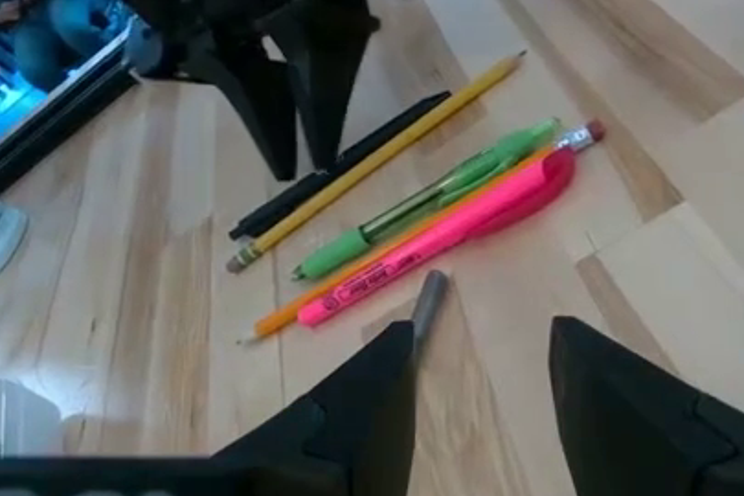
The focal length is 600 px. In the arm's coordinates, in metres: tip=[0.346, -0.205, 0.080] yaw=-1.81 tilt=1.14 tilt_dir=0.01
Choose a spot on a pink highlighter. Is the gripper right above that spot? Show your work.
Pink highlighter: pixel (533, 186)
Where the gripper would land: (619, 489)
Offset right in the picture ≈ -0.005 m
Offset up in the picture ≈ 0.111 m
Picture right, in the arm's axes = (cos(yaw), sin(yaw)) = (cos(-1.81), sin(-1.81)) = (-0.237, -0.972)
Picture up, in the arm's axes = (-sin(yaw), cos(yaw)) = (0.972, -0.237)
Move = offset right * picture right + offset up * picture up = -0.005 * (-0.237, -0.972) + 0.111 * (0.972, -0.237) = (0.109, -0.021) m
Target = tip + move = (0.346, -0.205) + (0.109, -0.021) = (0.455, -0.226) m
Length of the move = sqrt(0.109^2 + (-0.021)^2) = 0.111 m
Lined up (within 0.02 m)? 0.111 >= 0.02, so no
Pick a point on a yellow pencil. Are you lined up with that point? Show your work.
Yellow pencil: pixel (256, 247)
Where the gripper would land: (619, 489)
Offset right in the picture ≈ -0.160 m
Offset up in the picture ≈ 0.149 m
Picture right, in the arm's axes = (cos(yaw), sin(yaw)) = (cos(-1.81), sin(-1.81)) = (-0.237, -0.972)
Picture up, in the arm's axes = (-sin(yaw), cos(yaw)) = (0.972, -0.237)
Move = offset right * picture right + offset up * picture up = -0.160 * (-0.237, -0.972) + 0.149 * (0.972, -0.237) = (0.183, 0.120) m
Target = tip + move = (0.346, -0.205) + (0.183, 0.120) = (0.529, -0.085) m
Length of the move = sqrt(0.183^2 + 0.120^2) = 0.219 m
Lined up (within 0.02 m)? 0.219 >= 0.02, so no
